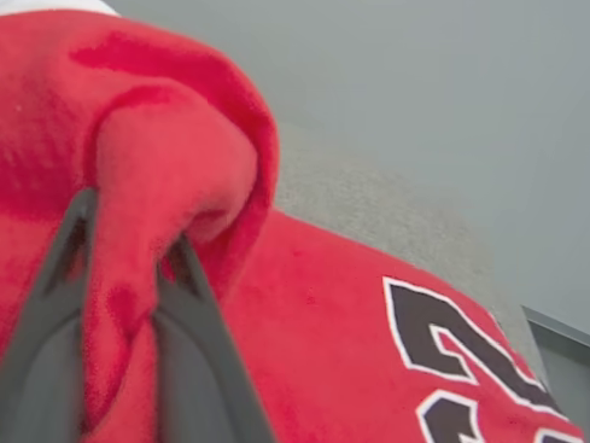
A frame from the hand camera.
The camera's distance to the spot at 386,15 comes out to 561 mm.
In the comparison between the spot at 369,92 and the spot at 543,254, the closer to the camera is the spot at 369,92.
The camera sees the spot at 334,261 at a depth of 244 mm.
Along the camera's viewing axis, the spot at 450,63 is 604 mm out.
Looking through the camera, the spot at 483,75 is about 615 mm away.
Measured from the camera, the spot at 444,124 is 664 mm away.
